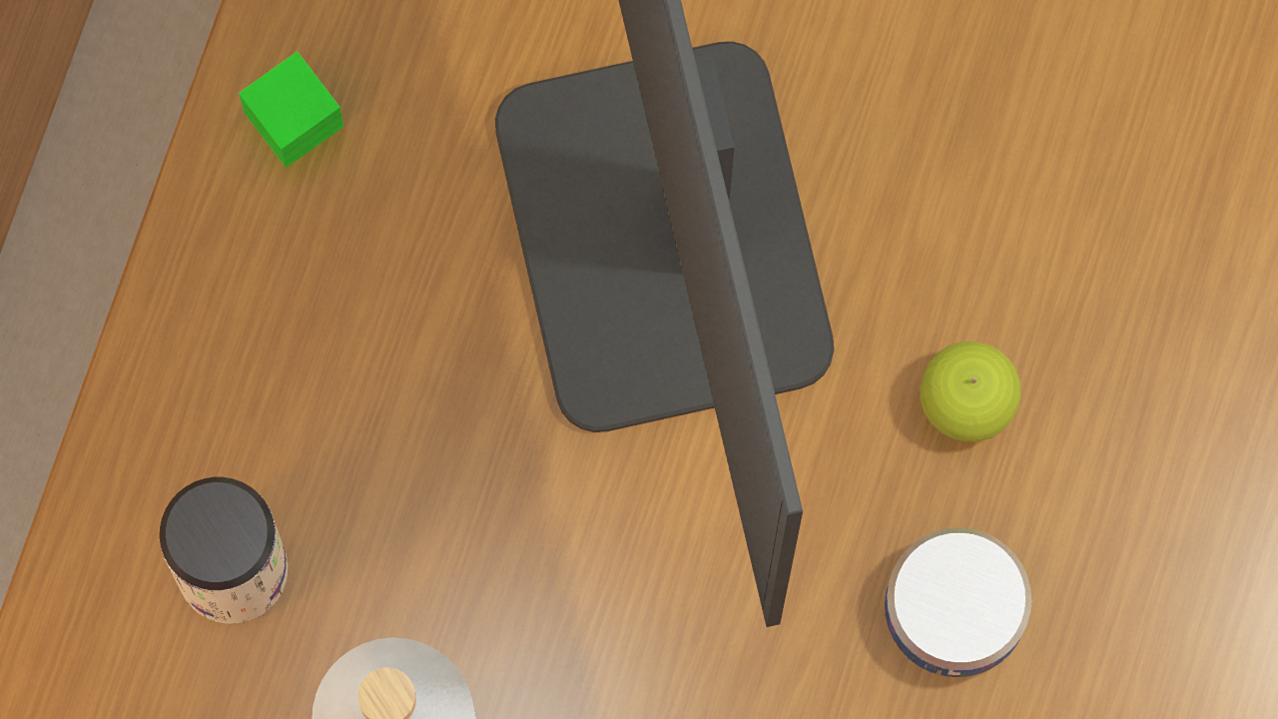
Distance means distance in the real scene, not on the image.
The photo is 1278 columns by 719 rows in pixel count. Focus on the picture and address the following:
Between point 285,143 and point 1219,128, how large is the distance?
56.7cm

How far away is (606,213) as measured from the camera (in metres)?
2.915

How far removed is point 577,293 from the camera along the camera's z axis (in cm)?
290.4

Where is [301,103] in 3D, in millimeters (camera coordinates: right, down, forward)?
(-202, -153, 2894)

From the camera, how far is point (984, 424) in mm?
2852

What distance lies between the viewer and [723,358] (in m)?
2.585

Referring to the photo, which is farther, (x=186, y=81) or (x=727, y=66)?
(x=186, y=81)

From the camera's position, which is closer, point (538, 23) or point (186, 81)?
point (538, 23)

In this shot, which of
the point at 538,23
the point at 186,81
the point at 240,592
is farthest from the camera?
the point at 186,81

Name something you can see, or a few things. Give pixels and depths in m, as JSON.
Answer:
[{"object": "cube", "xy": [292, 109], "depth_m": 2.893}]

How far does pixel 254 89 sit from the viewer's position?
289.6 centimetres

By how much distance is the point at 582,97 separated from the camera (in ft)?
9.615

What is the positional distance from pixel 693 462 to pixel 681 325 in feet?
0.273

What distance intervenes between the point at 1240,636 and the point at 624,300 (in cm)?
41.8

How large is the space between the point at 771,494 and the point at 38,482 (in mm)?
1408

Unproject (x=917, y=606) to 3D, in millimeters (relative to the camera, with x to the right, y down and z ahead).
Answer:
(163, 145, 2837)

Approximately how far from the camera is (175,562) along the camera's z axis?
9.031 ft

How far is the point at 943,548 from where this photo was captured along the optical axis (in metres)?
2.845
